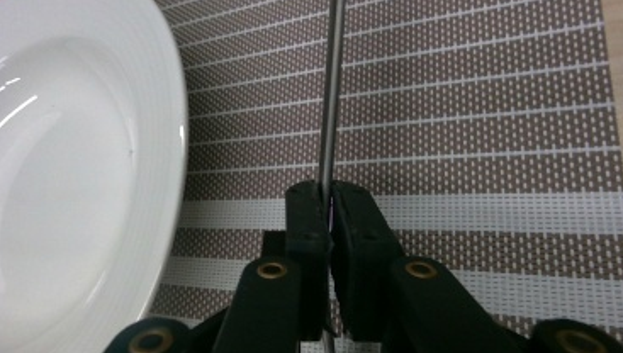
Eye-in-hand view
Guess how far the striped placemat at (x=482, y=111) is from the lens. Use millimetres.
117 millimetres

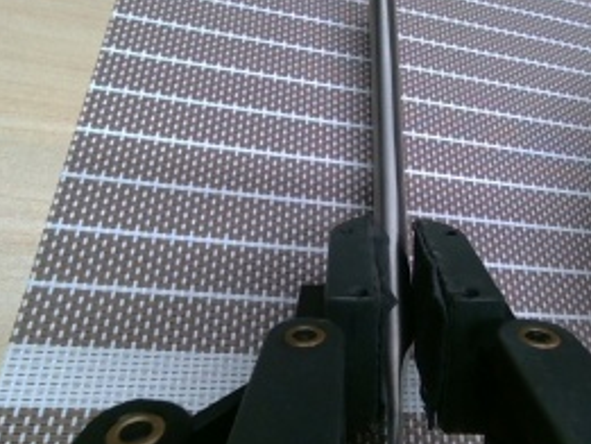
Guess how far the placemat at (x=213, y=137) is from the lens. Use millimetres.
123 millimetres

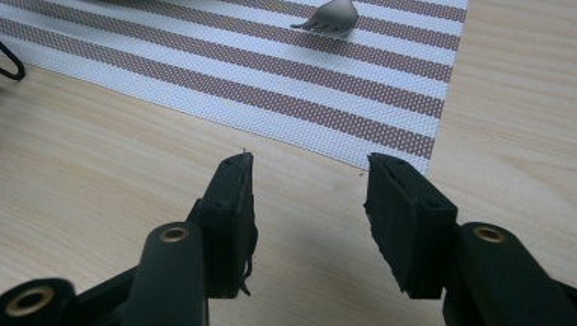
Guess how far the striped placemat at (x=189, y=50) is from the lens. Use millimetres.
183 millimetres

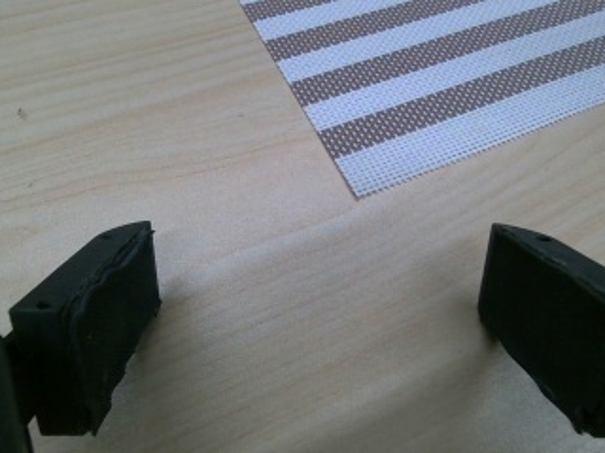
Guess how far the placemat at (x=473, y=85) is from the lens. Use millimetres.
139 millimetres

